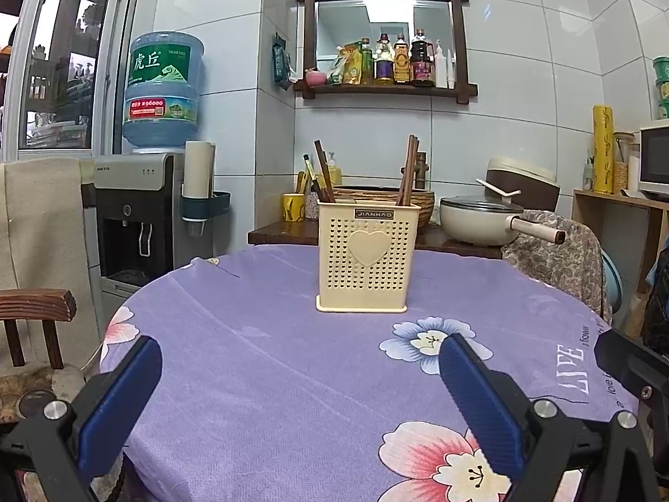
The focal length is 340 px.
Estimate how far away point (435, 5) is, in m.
1.160
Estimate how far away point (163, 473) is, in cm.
18.2
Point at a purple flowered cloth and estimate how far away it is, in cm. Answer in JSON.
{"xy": [310, 441], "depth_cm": 22.4}
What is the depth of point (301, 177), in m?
1.414
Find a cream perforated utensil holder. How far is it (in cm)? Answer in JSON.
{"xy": [365, 240], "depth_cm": 45.2}
